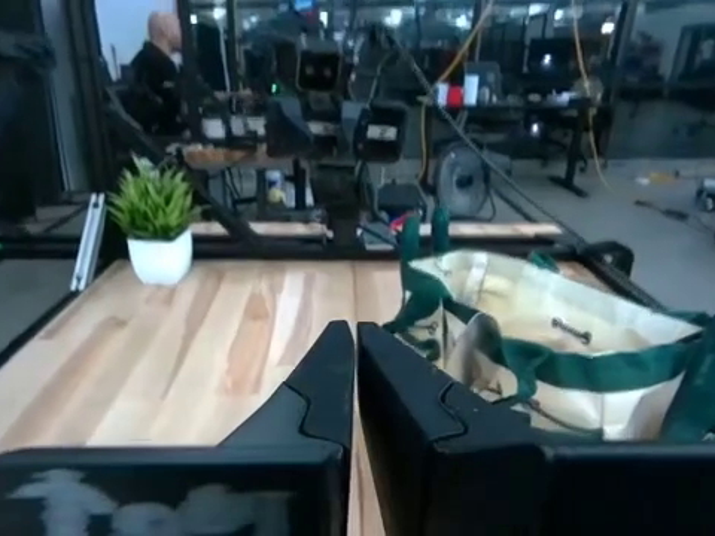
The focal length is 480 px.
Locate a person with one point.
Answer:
[160, 43]

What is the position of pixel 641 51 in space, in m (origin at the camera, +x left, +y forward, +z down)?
(-2.492, 4.452, -1.913)

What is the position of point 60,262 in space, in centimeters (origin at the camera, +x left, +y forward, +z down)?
(46.4, 71.5, -0.8)

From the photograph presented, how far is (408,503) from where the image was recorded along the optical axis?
0.07 m

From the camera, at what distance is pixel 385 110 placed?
0.51 meters

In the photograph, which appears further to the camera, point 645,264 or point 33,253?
point 645,264

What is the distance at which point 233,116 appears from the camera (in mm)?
1845

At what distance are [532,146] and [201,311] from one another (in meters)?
4.61

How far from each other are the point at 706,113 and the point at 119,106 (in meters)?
5.55

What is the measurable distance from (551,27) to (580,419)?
15.689 feet

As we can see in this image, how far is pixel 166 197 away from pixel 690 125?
5.50 meters

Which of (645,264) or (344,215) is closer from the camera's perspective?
(344,215)

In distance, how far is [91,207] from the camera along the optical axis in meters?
0.67

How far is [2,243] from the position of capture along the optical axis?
0.73 m

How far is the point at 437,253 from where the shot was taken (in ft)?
1.35

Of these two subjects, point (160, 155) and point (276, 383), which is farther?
point (160, 155)

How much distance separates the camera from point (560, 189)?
14.815 feet

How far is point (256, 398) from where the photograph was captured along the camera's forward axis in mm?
442
